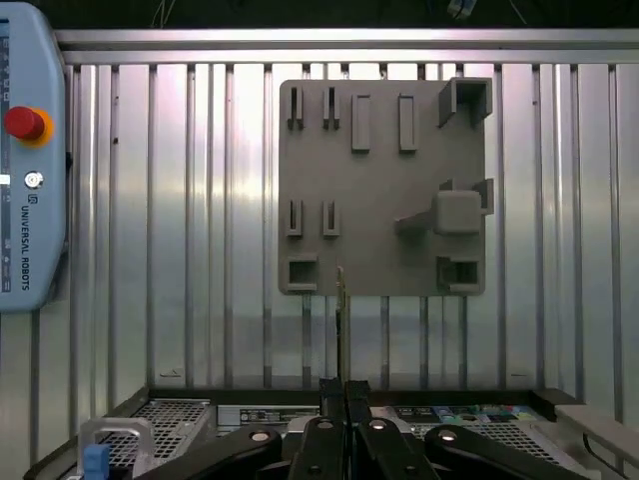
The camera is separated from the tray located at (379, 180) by sixteen inches.
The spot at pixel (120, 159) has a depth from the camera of sixteen inches.
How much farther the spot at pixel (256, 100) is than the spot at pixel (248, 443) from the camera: twelve inches.
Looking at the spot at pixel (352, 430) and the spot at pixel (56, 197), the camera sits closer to the spot at pixel (352, 430).
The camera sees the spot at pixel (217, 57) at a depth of sixteen inches.
